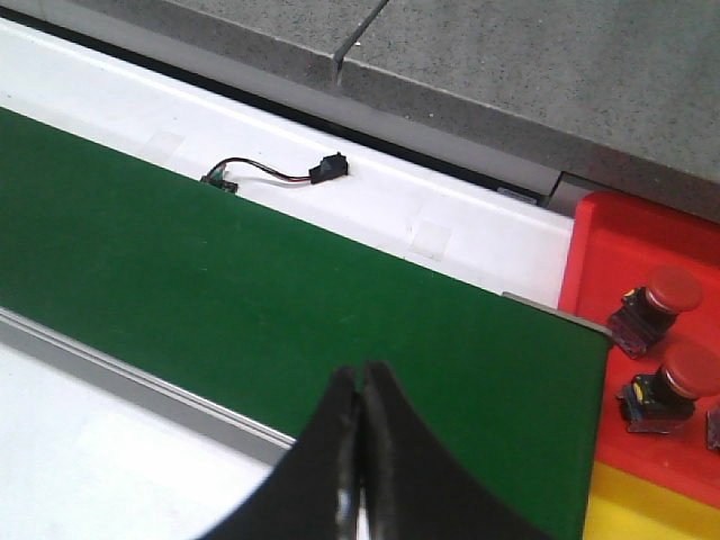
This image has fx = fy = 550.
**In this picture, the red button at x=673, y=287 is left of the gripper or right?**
Right, that's it.

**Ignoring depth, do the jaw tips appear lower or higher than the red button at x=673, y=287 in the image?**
The jaw tips are lower in the image.

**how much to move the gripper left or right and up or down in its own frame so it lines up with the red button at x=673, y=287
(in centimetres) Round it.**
To line the gripper up with the red button at x=673, y=287 in its own frame, it should move 22 cm to the right and 9 cm down.

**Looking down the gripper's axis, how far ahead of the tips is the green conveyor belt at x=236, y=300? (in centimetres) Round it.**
It's 23 cm.

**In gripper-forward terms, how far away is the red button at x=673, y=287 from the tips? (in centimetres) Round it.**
About 26 cm, forward only.

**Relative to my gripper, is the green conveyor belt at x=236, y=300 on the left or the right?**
left

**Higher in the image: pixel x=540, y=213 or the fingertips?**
In the image, pixel x=540, y=213 appears higher than the fingertips.

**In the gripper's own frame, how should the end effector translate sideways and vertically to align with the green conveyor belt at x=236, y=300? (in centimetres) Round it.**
It's 8 cm to the left and 8 cm down in the gripper's frame.

